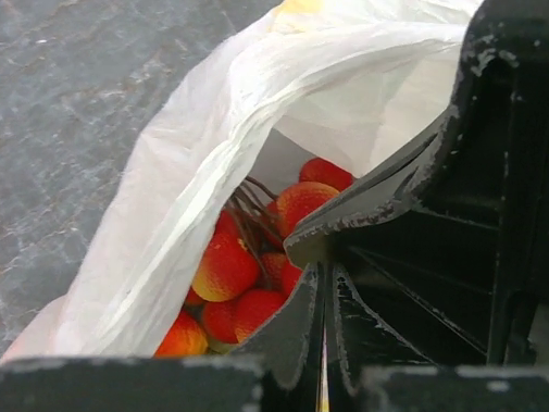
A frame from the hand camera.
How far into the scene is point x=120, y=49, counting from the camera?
381 mm
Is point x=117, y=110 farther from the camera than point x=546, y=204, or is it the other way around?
point x=117, y=110
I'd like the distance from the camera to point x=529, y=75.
52 mm
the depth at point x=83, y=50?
383 mm
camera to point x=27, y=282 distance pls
349 mm
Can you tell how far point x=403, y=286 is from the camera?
121 mm
